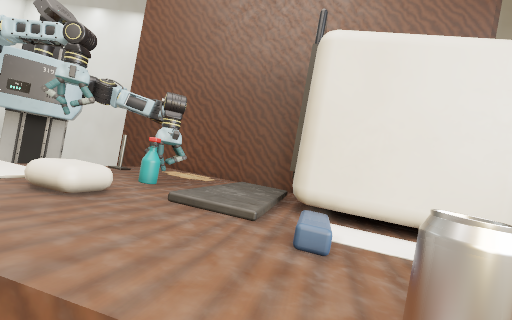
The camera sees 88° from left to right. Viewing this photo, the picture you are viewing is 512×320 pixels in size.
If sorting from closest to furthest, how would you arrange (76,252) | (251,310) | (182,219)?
(251,310), (76,252), (182,219)

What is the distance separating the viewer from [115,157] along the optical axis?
8.919 feet

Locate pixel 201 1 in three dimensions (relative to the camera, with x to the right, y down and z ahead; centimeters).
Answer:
(-31.3, -91.0, 152.0)

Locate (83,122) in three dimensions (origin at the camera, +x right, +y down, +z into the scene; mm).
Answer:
(-1842, -400, 2827)

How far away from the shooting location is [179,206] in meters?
0.595

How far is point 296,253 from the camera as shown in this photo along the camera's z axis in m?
0.416

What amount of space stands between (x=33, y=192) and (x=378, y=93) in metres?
0.805

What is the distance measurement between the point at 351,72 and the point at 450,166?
34.5 cm

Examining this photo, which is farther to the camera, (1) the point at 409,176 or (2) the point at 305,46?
(2) the point at 305,46

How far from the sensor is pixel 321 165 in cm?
72.9

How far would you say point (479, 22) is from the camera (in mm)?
1201

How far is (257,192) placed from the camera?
909 millimetres

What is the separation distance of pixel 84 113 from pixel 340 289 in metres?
3.238

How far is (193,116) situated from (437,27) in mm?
1287

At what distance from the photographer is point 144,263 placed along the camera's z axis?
0.289 metres

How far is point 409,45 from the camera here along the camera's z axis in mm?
692

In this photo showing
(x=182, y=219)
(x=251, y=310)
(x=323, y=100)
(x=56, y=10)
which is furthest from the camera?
(x=56, y=10)

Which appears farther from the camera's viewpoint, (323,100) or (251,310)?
(323,100)

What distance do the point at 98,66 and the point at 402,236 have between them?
3.182 m

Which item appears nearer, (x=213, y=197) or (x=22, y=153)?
(x=213, y=197)

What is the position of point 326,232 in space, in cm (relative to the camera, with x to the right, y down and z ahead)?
(11.2, 11.5, 41.9)

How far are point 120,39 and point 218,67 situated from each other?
1.913 meters

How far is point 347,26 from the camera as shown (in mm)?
1331
